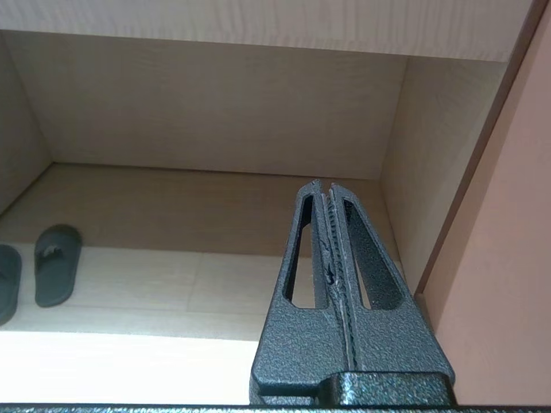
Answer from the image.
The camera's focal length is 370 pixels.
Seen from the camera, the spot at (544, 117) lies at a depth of 475 mm.
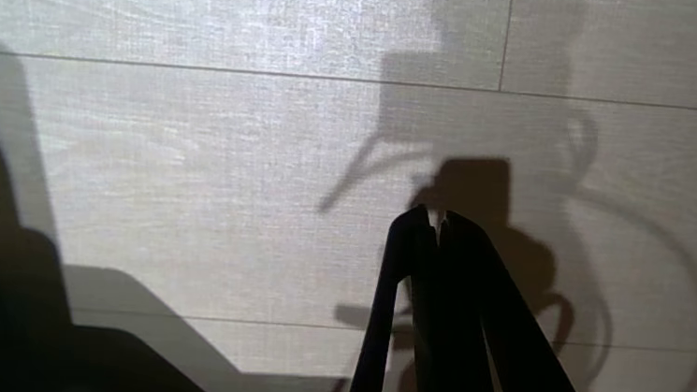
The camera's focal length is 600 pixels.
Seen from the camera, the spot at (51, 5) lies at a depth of 435 mm.
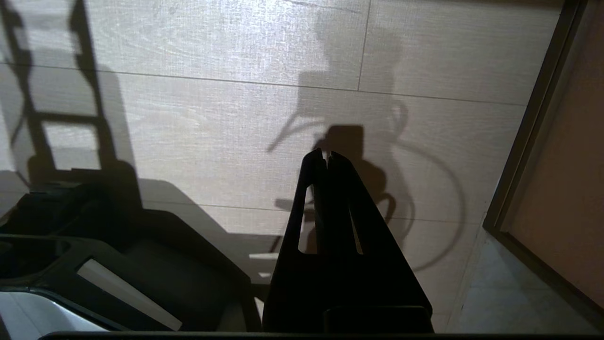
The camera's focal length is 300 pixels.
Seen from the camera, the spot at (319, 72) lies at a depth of 421 mm.
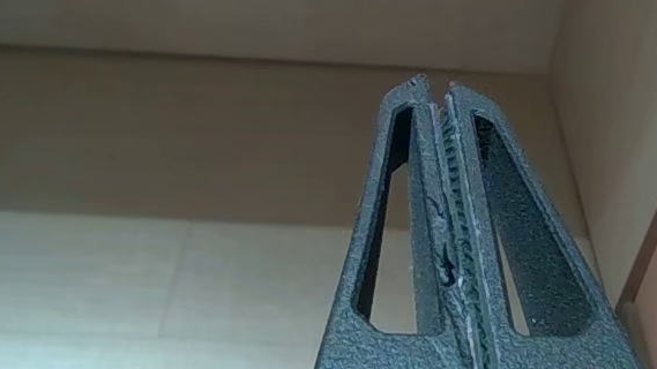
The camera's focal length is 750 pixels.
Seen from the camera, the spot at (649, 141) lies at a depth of 808 mm.
